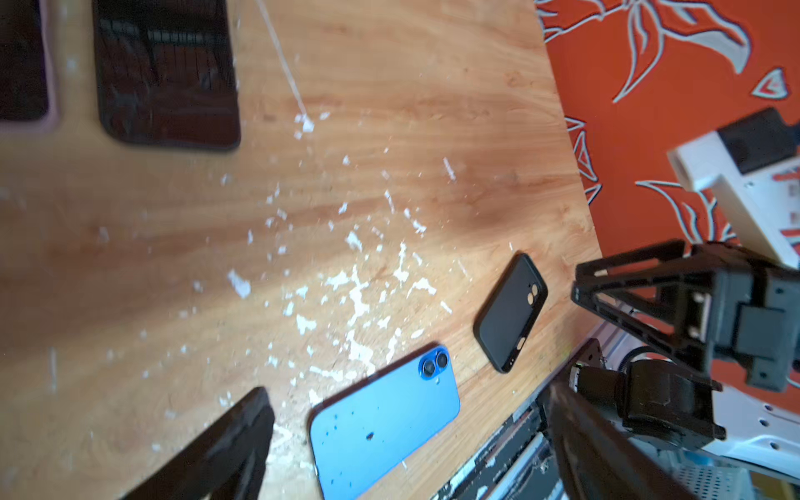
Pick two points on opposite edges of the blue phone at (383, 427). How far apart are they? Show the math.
True size ≈ 14.5 cm
Edges: (315, 462), (457, 390)
Size in the image = √((457 - 315)² + (462 - 390)²) = 159 px
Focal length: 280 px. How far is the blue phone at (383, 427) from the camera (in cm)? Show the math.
Depth = focal length · true size / size in the image = 280 · 14.5 / 159 = 25.5 cm
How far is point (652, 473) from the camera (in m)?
0.061
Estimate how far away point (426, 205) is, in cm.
32.2
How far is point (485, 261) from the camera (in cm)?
36.4
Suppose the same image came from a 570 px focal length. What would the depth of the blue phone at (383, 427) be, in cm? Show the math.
Depth = focal length · true size / size in the image = 570 · 14.5 / 159 = 52.0 cm
